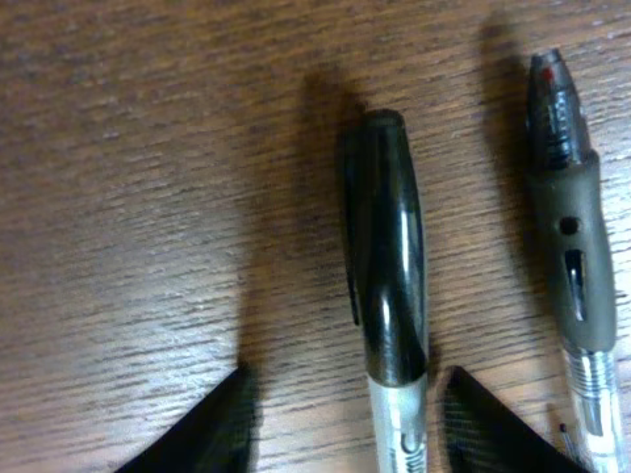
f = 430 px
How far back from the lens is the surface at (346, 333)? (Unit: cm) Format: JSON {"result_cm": 9.1}
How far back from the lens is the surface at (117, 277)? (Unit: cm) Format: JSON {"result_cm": 8.6}
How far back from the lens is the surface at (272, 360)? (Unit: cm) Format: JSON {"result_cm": 9.5}
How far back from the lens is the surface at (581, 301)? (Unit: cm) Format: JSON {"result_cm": 7.2}
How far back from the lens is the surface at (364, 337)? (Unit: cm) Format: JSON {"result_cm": 7.9}
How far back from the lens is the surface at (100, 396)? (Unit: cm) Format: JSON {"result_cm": 10.1}
